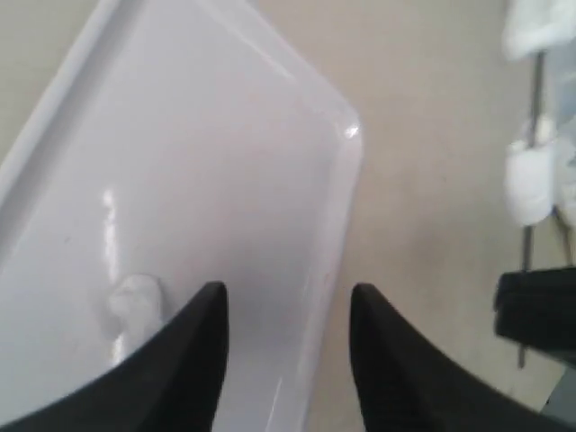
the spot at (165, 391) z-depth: 0.068 m
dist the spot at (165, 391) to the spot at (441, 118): 0.430 m
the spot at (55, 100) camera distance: 0.196 m
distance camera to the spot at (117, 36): 0.221 m
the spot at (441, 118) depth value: 0.446 m
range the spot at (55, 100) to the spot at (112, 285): 0.086 m
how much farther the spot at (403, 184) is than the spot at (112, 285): 0.180 m
